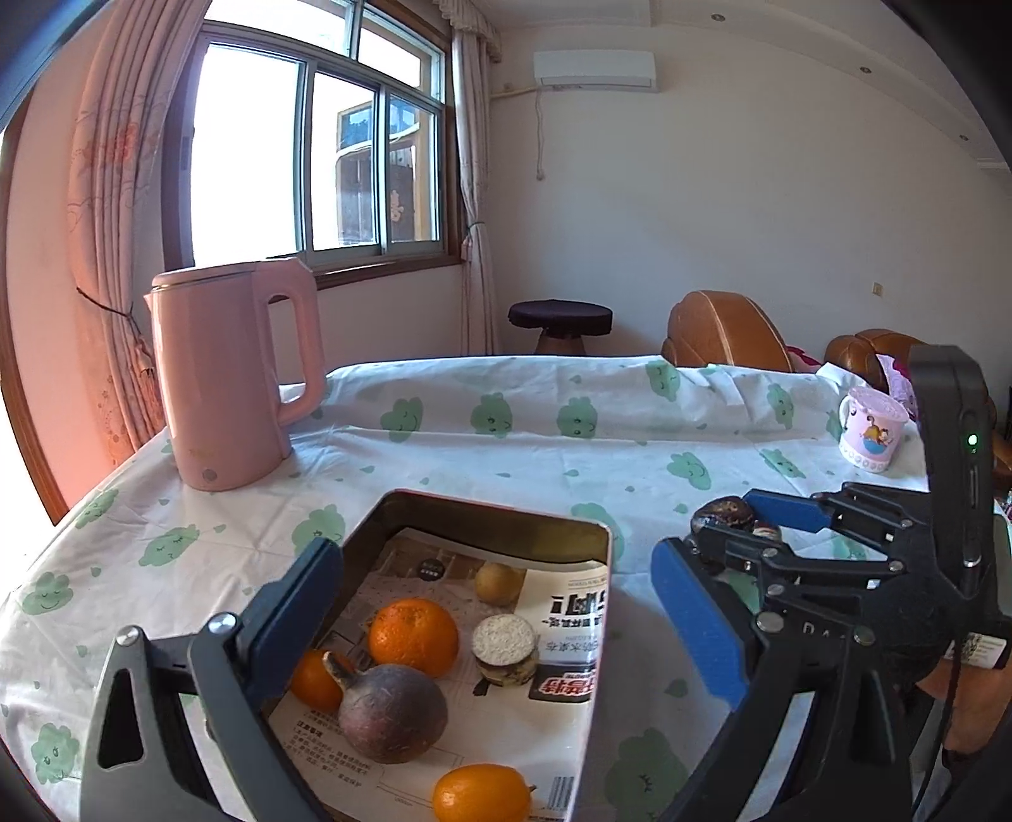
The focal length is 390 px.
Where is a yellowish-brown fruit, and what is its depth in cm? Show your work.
Location: (500, 582)
Endpoints: (473, 578), (520, 591)
Apparent size = sqrt((520 - 473)**2 + (591 - 578)**2) = 49 px
Real size ~ 2.9 cm
Distance = focal length * real size / apparent size = 390 * 2.9 / 49 = 23.1 cm
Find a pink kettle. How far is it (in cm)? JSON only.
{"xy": [234, 380], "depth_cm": 30.1}
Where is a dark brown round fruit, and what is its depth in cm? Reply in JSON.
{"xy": [393, 712], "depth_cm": 11.8}
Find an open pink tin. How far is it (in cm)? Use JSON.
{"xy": [494, 513], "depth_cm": 24.0}
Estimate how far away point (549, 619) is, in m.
0.21
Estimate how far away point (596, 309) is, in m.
2.11
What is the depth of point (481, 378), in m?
0.43
